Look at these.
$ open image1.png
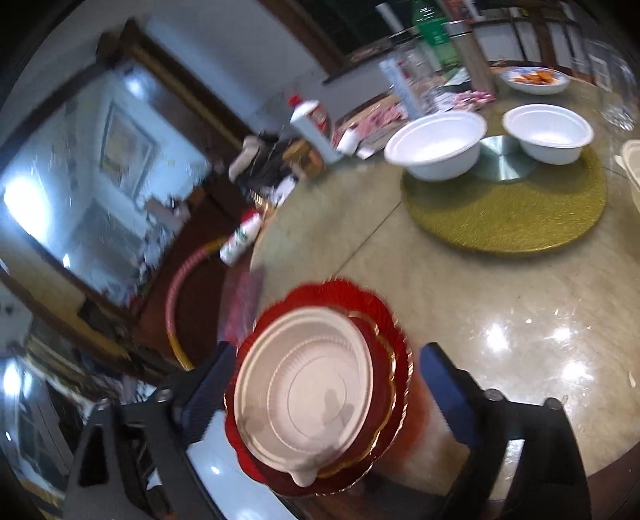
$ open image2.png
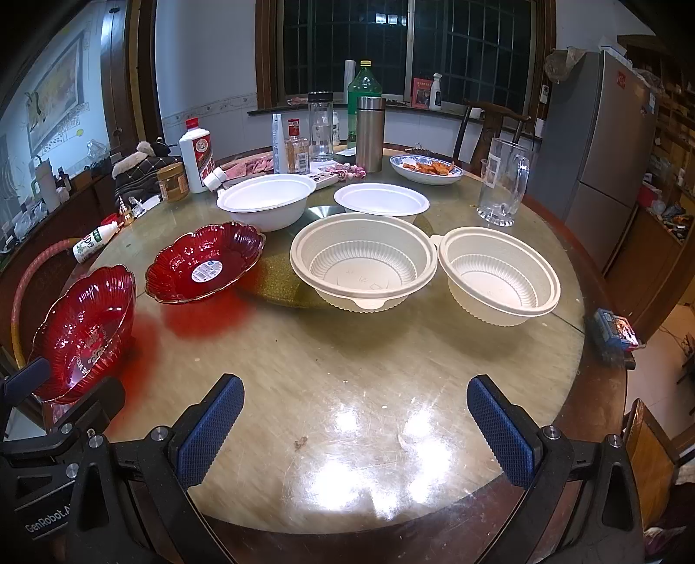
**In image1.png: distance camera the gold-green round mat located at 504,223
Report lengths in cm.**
21.1 centimeters

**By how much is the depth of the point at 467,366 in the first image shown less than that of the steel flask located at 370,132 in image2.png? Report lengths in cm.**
33.4 centimeters

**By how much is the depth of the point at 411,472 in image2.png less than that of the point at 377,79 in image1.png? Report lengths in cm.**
101.0 centimeters

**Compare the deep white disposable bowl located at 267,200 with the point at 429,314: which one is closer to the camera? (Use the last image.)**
the point at 429,314

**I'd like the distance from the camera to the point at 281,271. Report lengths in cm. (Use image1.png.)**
44.7 centimeters

